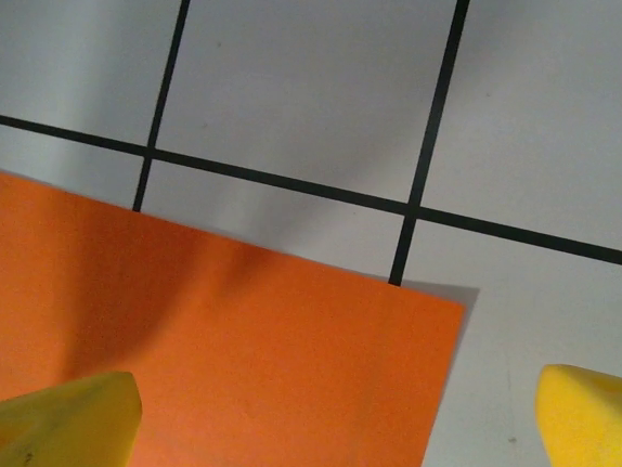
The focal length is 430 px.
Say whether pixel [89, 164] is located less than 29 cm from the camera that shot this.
Yes
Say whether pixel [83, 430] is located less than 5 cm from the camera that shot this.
No
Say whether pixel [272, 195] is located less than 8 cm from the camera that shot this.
No
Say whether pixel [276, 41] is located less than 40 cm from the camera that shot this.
Yes
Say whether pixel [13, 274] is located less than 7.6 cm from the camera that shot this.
No
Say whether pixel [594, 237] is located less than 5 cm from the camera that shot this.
No
